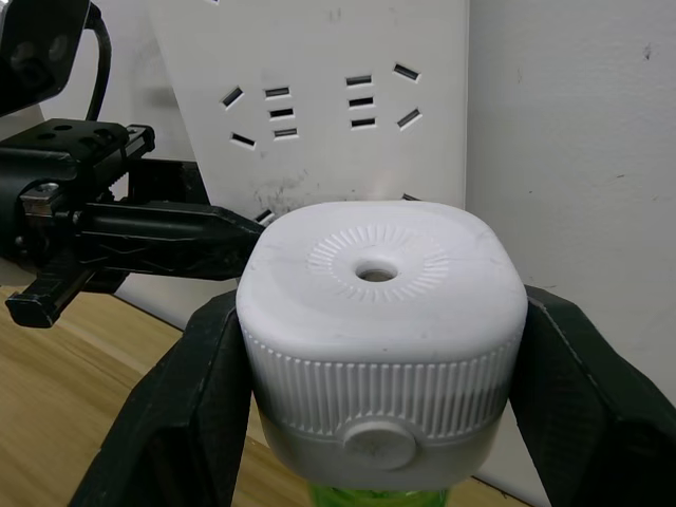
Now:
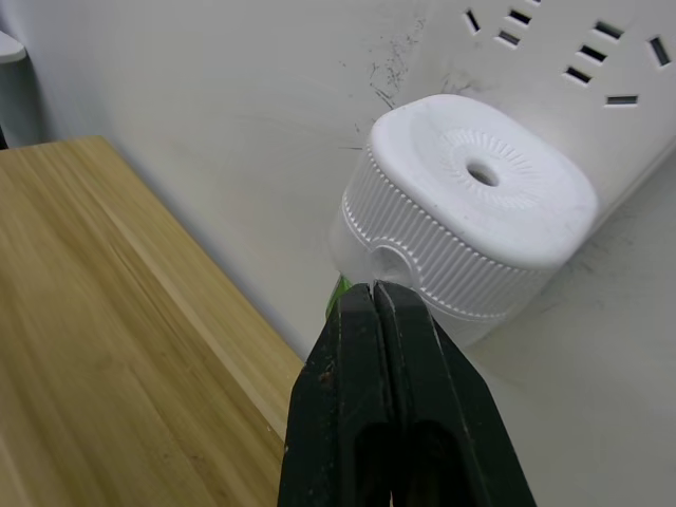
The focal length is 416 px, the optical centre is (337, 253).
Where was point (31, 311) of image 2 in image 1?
[22, 433]
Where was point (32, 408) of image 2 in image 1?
out of view
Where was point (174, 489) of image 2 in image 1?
out of view
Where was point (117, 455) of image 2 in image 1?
out of view
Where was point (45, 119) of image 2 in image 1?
out of view
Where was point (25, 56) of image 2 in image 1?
out of view
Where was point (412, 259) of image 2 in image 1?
moved
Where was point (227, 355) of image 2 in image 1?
hidden
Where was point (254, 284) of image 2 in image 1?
hidden
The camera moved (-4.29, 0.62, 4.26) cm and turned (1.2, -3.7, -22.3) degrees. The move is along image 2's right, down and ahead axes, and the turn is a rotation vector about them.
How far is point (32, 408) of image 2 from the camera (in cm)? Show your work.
Same point in image 1: out of view, so can't triangulate
Estimated depth ≈ 26.7 cm
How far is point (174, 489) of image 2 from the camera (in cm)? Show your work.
Same point in image 1: out of view, so can't triangulate
Estimated depth ≈ 25.6 cm
